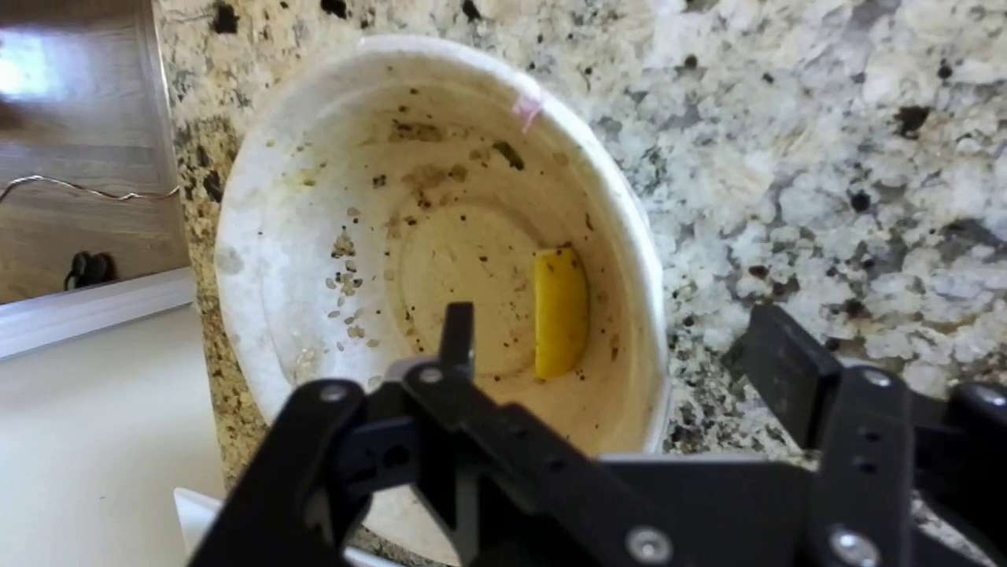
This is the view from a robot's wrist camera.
Say the depth of the yellow fruit wedge. Use cm. Return JSON.
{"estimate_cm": 23.1}
What gripper opening do I need for the yellow fruit wedge (cm)? Return JSON.
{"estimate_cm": 2.2}
Check the length of the yellow fruit wedge. Use cm. Return JSON.
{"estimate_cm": 5.3}
